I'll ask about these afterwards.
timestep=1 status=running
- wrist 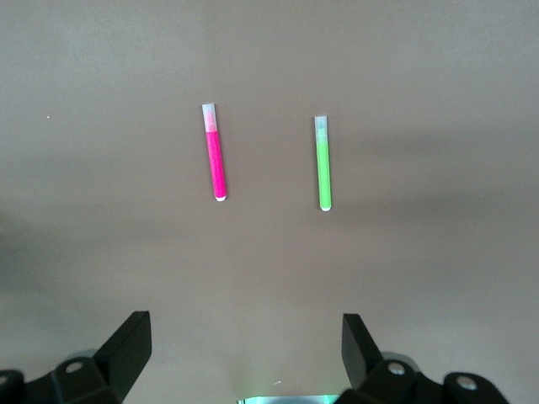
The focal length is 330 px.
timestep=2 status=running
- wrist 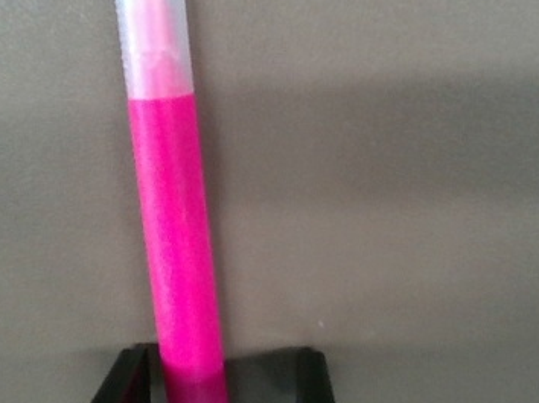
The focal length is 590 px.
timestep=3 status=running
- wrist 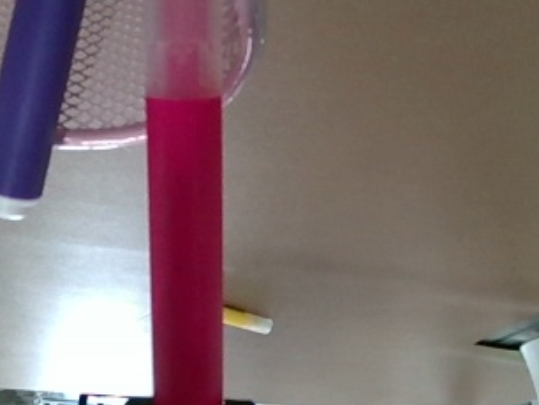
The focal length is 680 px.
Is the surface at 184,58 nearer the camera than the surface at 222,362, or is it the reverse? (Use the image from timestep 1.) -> the surface at 184,58
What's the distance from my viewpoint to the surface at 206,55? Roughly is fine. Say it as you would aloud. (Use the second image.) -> one hundred thirty-eight millimetres
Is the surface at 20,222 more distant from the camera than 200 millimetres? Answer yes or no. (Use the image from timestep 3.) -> yes
